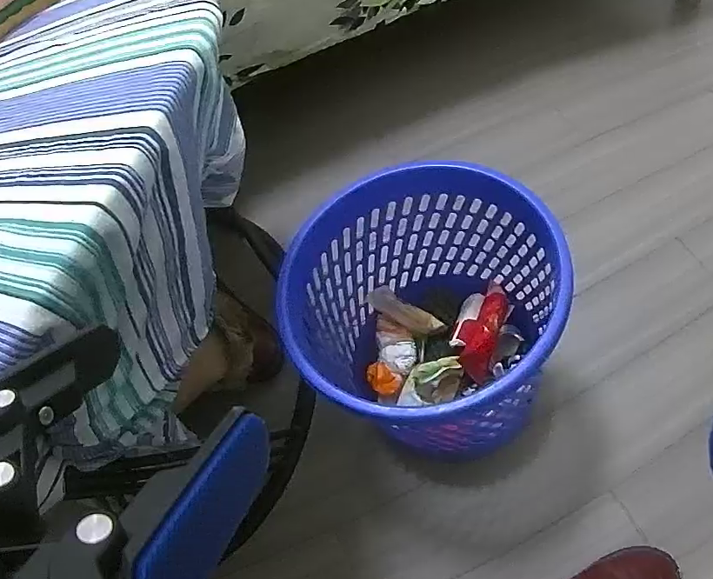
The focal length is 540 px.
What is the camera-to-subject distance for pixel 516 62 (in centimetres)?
94.1

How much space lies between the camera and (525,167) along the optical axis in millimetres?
800

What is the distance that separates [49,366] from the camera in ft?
0.470

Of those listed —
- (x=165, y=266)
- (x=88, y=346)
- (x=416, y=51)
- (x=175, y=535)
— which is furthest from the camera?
(x=416, y=51)

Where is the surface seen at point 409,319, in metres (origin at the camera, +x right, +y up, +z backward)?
(0.060, -0.035, -0.617)

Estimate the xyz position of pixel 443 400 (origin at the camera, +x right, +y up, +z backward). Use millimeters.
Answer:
(91, -120, -564)

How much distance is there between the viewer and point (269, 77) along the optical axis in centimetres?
110.8

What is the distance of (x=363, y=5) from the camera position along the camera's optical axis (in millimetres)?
751

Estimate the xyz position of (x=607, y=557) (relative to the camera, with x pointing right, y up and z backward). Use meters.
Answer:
(0.251, -0.294, -0.476)

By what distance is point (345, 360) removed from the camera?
0.591 meters

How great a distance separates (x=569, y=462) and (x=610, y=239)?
327 millimetres

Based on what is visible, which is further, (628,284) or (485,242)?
(628,284)

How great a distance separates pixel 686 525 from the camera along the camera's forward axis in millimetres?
478

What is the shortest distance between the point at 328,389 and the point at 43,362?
282 millimetres

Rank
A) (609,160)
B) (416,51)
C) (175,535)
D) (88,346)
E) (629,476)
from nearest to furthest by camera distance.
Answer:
1. (175,535)
2. (88,346)
3. (629,476)
4. (609,160)
5. (416,51)

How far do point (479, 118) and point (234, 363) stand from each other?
22.59 inches

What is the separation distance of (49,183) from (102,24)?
0.811ft

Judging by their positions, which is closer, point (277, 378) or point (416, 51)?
point (277, 378)

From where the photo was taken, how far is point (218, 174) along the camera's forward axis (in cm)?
63.4

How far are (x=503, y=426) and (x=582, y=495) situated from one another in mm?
141

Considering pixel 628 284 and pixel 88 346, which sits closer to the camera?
pixel 88 346

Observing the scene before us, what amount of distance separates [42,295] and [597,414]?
0.576 m

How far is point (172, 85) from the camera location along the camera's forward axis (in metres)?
0.325
